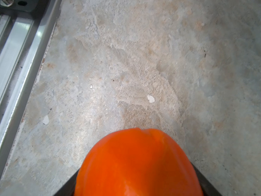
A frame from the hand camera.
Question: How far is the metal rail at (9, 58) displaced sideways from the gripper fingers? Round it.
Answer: Left 15 cm.

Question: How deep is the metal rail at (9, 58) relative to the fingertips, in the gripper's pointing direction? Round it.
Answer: About 8 cm.

